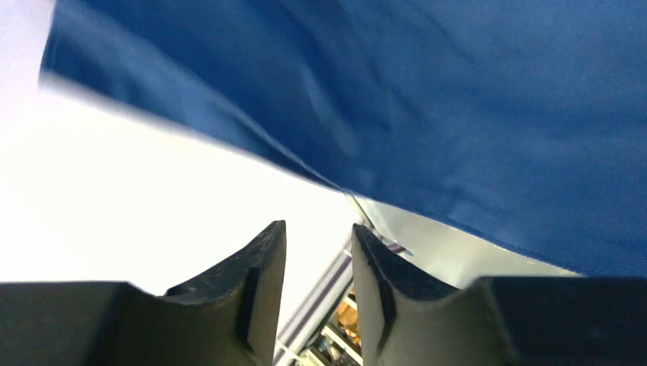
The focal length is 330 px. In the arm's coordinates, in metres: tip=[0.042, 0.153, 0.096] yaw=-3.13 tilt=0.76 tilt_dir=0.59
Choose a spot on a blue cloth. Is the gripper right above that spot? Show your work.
Blue cloth: at (457, 108)
Where the gripper would land: (414, 104)
Error right in the image ≈ 0.019 m
Error up in the image ≈ 0.010 m
Image right, in the arm's axes = (cos(yaw), sin(yaw)) = (cos(-3.13), sin(-3.13)) = (-1.000, -0.012)
Image up, in the arm's axes = (-sin(yaw), cos(yaw)) = (0.012, -1.000)
Move = error right × image right + error up × image up = 0.019 × (-1.000, -0.012) + 0.010 × (0.012, -1.000) = (-0.019, -0.010) m
Target = tip + move = (0.042, 0.153) + (-0.019, -0.010) = (0.023, 0.143) m
Distance to move = √((-0.019)² + (-0.010)²) = 0.021 m
Lined up (within 0.02 m)? 0.021 ≥ 0.02, so no
